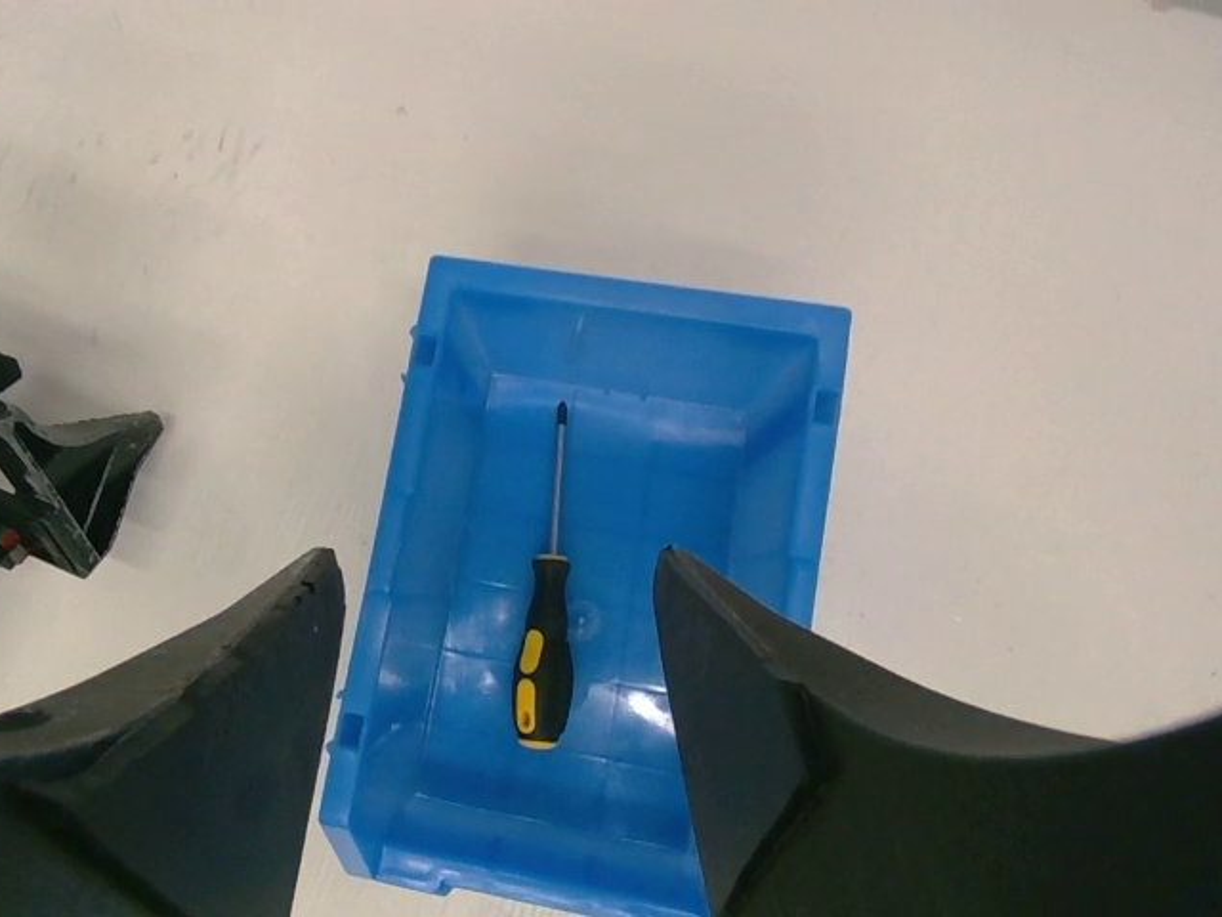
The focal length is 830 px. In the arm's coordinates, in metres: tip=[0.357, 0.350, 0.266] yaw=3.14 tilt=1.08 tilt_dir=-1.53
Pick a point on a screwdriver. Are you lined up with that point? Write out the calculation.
Screwdriver: pixel (543, 692)
Where the gripper would land if lowered vertically: (553, 603)
Gap right in the image ≈ -0.004 m
Gap up in the image ≈ -0.038 m
Image right, in the arm's axes = (cos(yaw), sin(yaw)) = (cos(3.14), sin(3.14)) = (-1.000, 0.002)
Image up, in the arm's axes = (-sin(yaw), cos(yaw)) = (-0.002, -1.000)
Move = gap right × image right + gap up × image up = -0.004 × (-1.000, 0.002) + (-0.038) × (-0.002, -1.000) = (0.004, 0.038) m
New position = tip + move = (0.357, 0.350) + (0.004, 0.038) = (0.361, 0.388) m
Length of the move = √(0.004² + 0.038²) = 0.038 m
Lined up (within 0.02 m)? 0.038 ≥ 0.02, so no
